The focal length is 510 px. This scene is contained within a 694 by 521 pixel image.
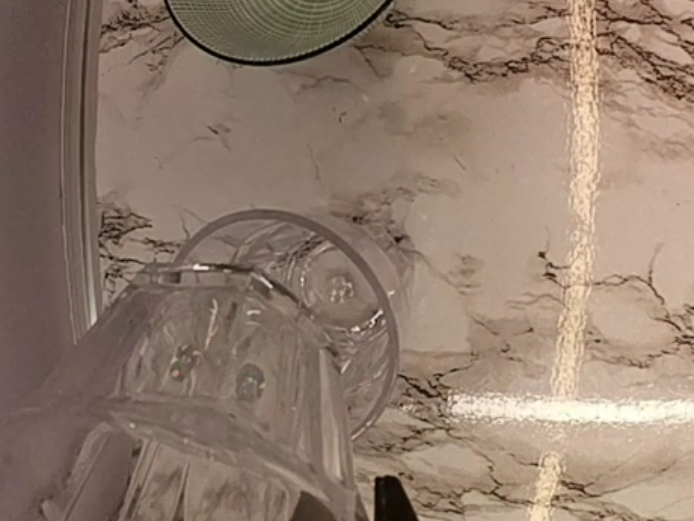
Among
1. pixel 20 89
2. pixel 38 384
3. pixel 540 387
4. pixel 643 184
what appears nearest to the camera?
pixel 643 184

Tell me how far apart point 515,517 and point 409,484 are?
0.198 feet

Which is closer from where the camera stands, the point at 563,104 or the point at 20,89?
the point at 563,104

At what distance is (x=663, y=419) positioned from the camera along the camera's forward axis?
0.684 feet

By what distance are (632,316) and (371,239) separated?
127 millimetres

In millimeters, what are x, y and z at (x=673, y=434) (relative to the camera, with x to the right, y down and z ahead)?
(161, 88, 208)

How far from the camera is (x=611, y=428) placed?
0.711ft

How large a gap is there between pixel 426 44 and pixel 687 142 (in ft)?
0.42

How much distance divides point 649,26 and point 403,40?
115mm

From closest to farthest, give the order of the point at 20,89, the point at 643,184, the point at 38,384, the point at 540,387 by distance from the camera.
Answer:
the point at 643,184, the point at 540,387, the point at 20,89, the point at 38,384

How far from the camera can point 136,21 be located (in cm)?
25.4

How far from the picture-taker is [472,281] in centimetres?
22.5

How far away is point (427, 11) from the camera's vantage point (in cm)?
21.0

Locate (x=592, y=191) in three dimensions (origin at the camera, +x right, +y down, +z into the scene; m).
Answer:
(0.107, -0.029, 0.204)

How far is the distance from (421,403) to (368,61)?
0.543 ft

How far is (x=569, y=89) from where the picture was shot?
0.20 m

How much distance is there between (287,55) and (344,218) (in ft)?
0.28

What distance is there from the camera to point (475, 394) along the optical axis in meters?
0.23

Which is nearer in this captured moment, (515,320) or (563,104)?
(563,104)

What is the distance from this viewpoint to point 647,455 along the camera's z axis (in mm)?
213

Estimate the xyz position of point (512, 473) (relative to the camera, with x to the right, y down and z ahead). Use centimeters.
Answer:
(8.3, 10.9, 23.5)

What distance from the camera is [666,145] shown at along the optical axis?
0.624 ft

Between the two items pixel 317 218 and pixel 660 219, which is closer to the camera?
pixel 660 219
